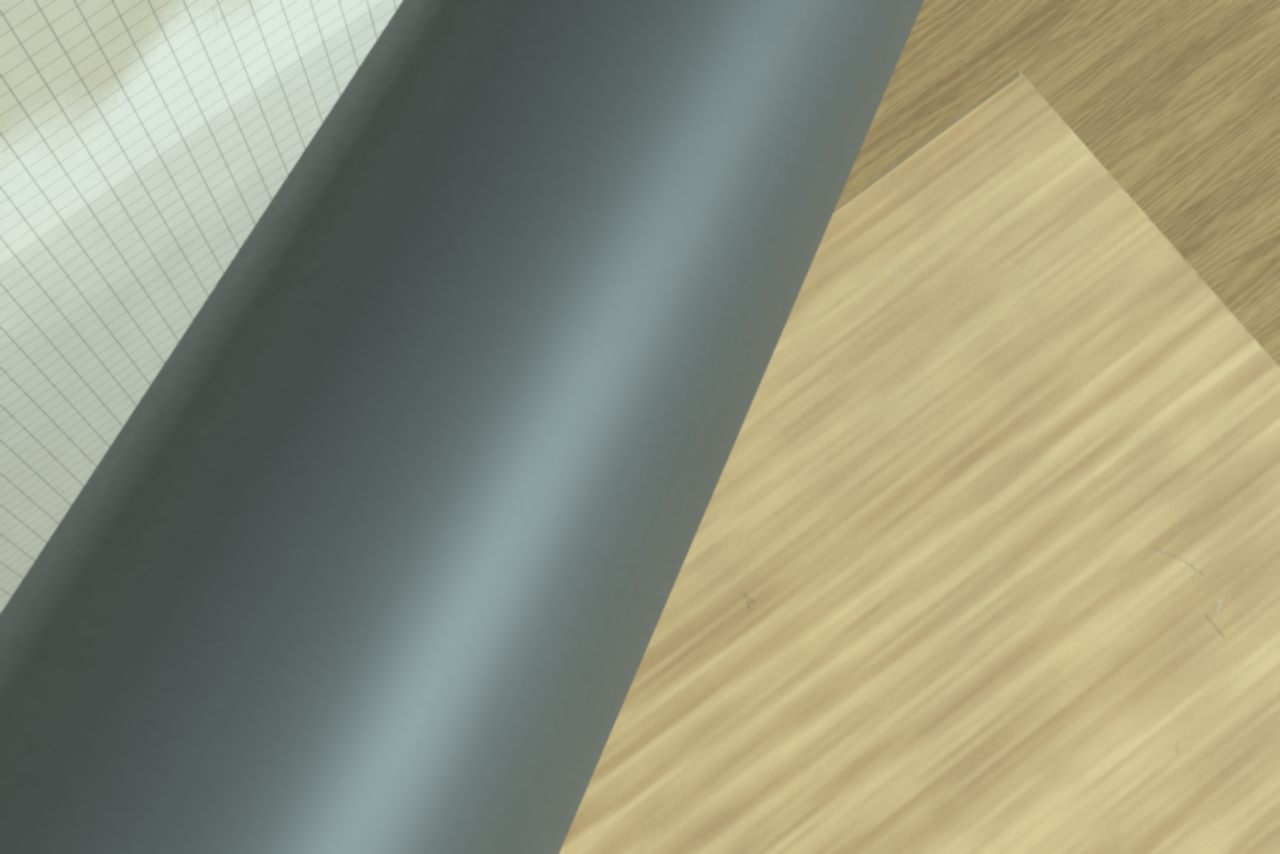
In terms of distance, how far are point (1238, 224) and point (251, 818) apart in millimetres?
1367

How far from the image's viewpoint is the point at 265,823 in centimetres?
16.6

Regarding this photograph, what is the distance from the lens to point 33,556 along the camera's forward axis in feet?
3.557

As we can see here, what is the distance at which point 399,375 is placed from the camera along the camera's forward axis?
0.628ft

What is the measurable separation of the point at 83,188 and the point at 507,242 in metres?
0.635

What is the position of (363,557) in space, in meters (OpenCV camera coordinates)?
(-0.022, 0.010, 0.180)

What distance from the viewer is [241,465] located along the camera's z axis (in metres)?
0.185

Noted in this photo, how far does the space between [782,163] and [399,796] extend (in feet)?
0.276

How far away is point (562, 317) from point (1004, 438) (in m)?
0.468

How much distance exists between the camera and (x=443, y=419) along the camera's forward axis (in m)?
0.189

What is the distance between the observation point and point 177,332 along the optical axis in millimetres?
972

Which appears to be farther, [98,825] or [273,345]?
[273,345]

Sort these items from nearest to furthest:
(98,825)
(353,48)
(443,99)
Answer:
(98,825)
(443,99)
(353,48)

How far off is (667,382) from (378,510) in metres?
0.035

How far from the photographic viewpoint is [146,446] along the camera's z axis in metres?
0.193

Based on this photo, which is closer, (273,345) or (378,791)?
(378,791)

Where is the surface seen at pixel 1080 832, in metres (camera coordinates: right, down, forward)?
(0.122, 0.112, 0.625)

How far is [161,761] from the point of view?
0.167m

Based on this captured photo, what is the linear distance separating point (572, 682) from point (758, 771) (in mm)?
447

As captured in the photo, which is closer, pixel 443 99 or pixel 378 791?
pixel 378 791

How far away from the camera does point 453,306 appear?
0.197 m

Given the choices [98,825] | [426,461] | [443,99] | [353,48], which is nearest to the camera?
[98,825]

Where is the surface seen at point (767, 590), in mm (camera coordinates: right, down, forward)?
(36, 46, 642)
